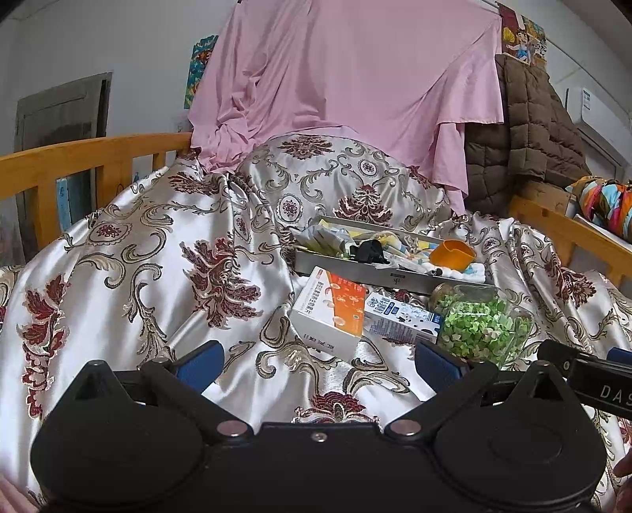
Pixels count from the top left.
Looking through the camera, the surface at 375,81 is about 102cm away.
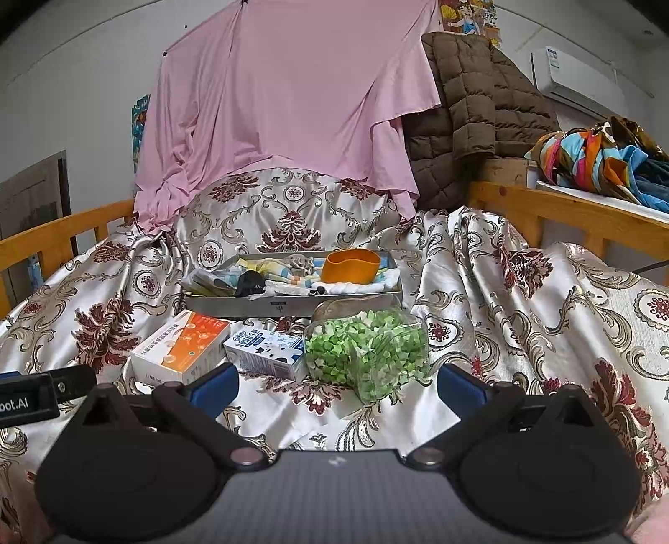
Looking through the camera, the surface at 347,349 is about 33cm away.
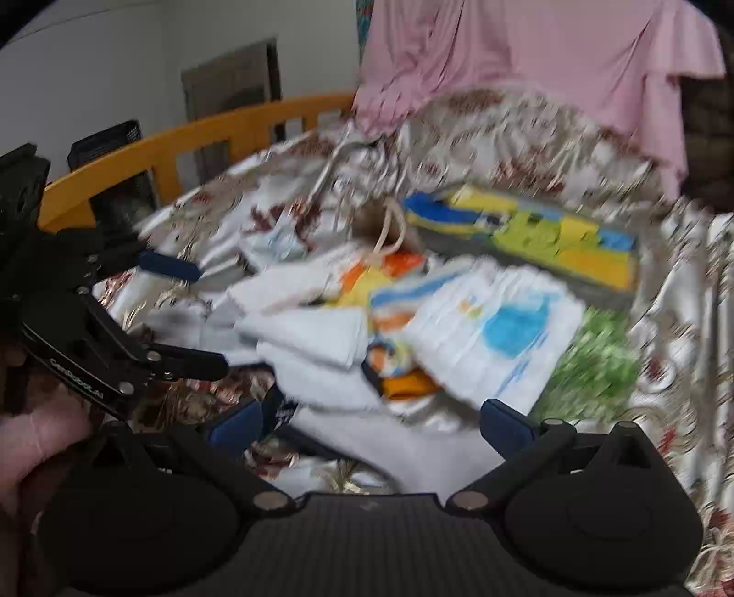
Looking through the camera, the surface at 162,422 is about 21cm away.
